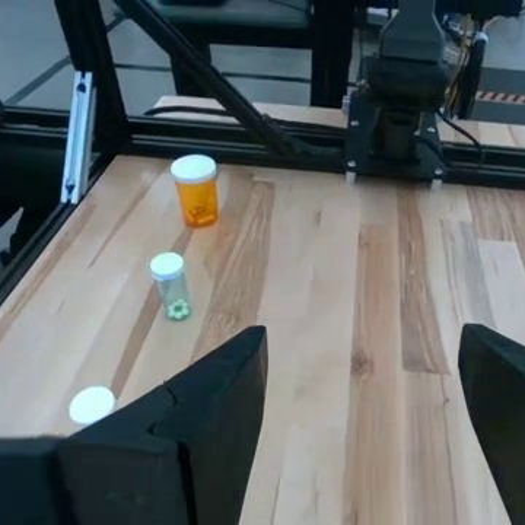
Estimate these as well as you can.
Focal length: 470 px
Ranked by vertical place in the image, with rank 1 nearest the top edge, which of the small orange bottle at [193, 169] or the bluish white-capped bottle at [166, 264] has the higher-numbered rank?
a. the bluish white-capped bottle
b. the small orange bottle
a. the bluish white-capped bottle
If the bluish white-capped bottle at [166, 264] is the target, which direction of camera turn would correct the aim, left or right?
a. left
b. right
a. left
If someone accidentally deleted half the image and the bluish white-capped bottle at [166, 264] survived, which half went, left or right?
a. left
b. right
b. right
